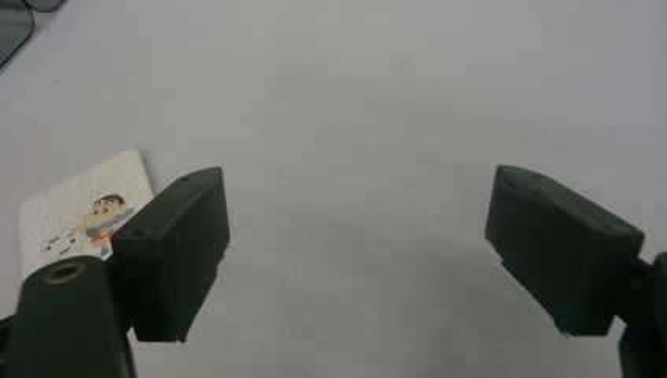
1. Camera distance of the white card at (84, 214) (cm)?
14.1 cm
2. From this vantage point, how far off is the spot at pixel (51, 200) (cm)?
14.8 cm
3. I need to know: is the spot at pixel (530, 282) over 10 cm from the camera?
No
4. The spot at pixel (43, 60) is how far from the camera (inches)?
8.2 in
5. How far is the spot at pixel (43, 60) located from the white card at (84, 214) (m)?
0.133 m
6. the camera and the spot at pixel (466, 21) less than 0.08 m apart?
No
